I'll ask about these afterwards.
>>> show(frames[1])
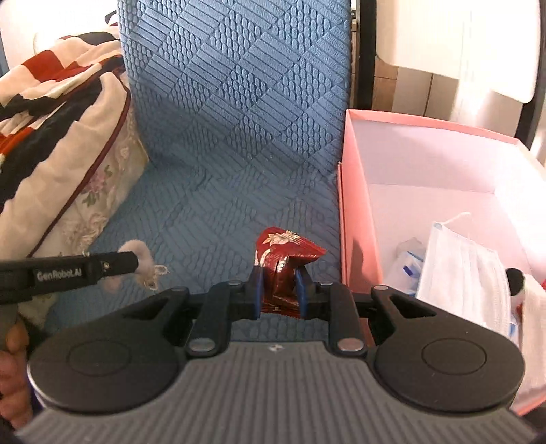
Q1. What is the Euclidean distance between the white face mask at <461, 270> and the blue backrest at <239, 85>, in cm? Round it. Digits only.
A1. 34

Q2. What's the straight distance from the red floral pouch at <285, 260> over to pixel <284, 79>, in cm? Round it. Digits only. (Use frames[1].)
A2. 27

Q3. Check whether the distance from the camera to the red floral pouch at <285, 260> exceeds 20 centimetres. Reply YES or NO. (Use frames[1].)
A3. NO

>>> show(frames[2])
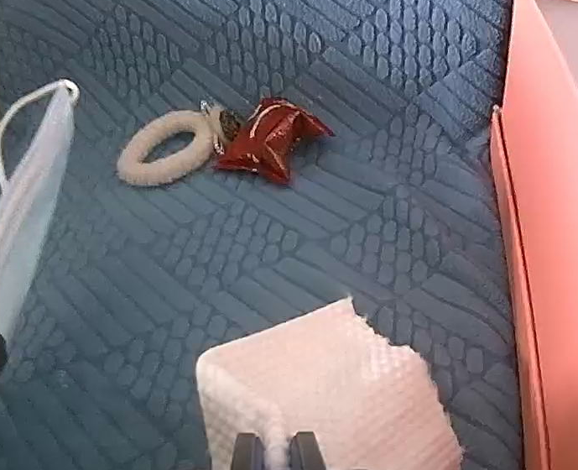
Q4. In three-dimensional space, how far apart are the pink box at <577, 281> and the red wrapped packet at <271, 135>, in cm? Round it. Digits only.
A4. 21

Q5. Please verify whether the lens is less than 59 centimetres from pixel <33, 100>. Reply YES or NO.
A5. YES

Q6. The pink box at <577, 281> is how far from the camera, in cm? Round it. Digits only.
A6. 18

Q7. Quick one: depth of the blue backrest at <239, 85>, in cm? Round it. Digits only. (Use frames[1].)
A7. 32

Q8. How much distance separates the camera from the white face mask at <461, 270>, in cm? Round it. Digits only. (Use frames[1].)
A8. 17

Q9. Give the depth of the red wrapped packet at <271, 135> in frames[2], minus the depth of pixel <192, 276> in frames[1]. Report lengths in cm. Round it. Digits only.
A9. 8

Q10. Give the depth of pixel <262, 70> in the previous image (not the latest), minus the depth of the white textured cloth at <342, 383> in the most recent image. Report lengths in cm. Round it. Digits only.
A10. 15

